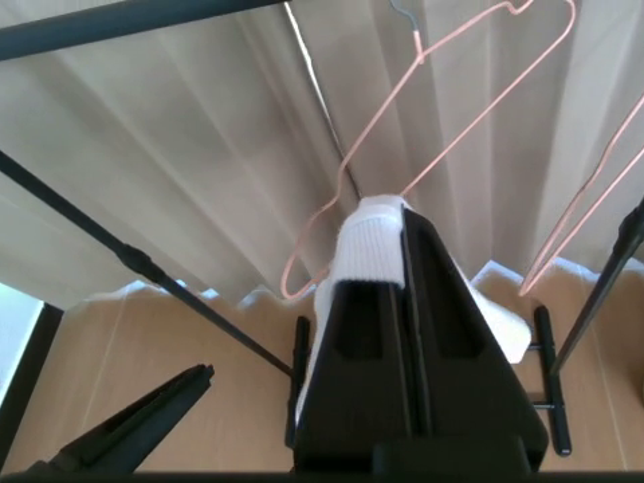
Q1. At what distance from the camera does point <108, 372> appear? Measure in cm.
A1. 167.1 centimetres or so.

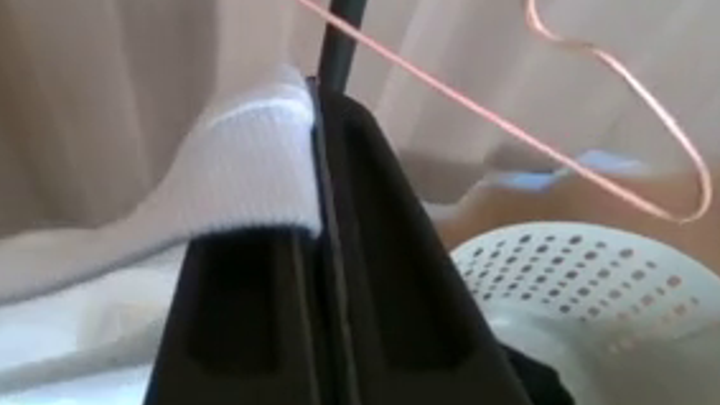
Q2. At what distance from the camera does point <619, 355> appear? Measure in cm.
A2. 128.8 centimetres or so.

